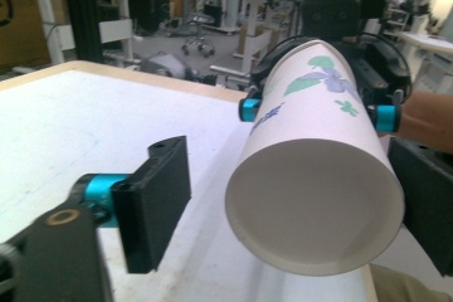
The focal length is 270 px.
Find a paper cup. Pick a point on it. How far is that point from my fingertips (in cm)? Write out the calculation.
Where the fingertips would meet: pixel (285, 168), depth ~ 11.4 cm
Paper cup: pixel (313, 203), depth ~ 7.9 cm
Ahead = object depth - fingertip depth = 7.9 - 11.4 = -3.5 cm
Right of the fingertips ~ 0.5 cm
Down from the fingertips ~ 0.8 cm
Total distance = sqrt(ahead**2 + right**2 + down**2) = sqrt((-3.5)**2 + 0.5**2 + 0.8**2) = 3.6 cm
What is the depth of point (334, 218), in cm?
8.0
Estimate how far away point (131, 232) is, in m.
0.072
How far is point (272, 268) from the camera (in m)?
0.220
